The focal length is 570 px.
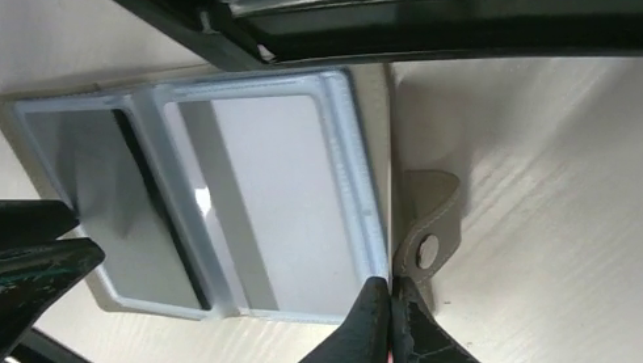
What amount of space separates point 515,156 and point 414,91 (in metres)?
0.035

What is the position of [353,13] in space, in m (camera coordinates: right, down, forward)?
(0.007, -0.035, 0.122)

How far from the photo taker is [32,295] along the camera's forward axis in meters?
0.215

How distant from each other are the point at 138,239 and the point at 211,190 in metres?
0.043

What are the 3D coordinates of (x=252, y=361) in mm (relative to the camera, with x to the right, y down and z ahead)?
(-31, 82, 258)

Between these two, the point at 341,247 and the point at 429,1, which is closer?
the point at 429,1

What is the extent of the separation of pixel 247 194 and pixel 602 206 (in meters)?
0.114

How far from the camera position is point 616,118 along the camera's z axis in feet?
0.480

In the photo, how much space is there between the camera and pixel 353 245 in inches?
7.42

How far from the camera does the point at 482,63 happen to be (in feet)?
0.506

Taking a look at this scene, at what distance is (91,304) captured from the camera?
282 millimetres

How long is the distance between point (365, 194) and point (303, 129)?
2.8 cm

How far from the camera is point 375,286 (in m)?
0.133

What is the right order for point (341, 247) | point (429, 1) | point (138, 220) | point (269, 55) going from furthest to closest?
1. point (138, 220)
2. point (341, 247)
3. point (269, 55)
4. point (429, 1)

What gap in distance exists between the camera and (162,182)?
0.670 feet

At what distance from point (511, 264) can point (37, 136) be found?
17.6 centimetres

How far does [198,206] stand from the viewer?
0.207 meters

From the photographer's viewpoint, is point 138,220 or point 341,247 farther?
point 138,220

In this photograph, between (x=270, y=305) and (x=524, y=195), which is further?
(x=270, y=305)

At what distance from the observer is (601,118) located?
14.8 centimetres

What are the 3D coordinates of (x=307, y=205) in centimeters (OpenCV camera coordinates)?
(-0.4, 0.8, 18.8)

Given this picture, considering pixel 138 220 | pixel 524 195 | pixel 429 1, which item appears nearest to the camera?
pixel 429 1
